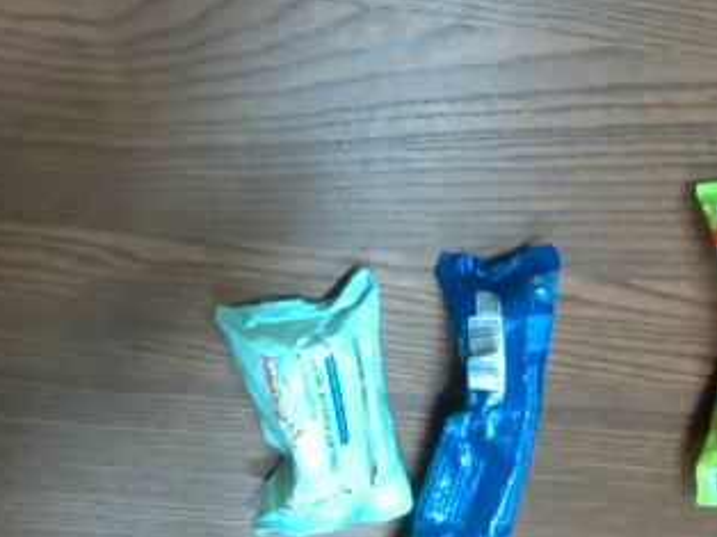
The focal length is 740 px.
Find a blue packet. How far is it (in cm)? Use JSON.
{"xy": [501, 289], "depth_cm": 36.4}
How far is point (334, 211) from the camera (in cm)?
37.1
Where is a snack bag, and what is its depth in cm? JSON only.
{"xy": [302, 343], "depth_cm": 34.1}
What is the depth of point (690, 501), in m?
0.42
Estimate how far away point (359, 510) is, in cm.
36.7
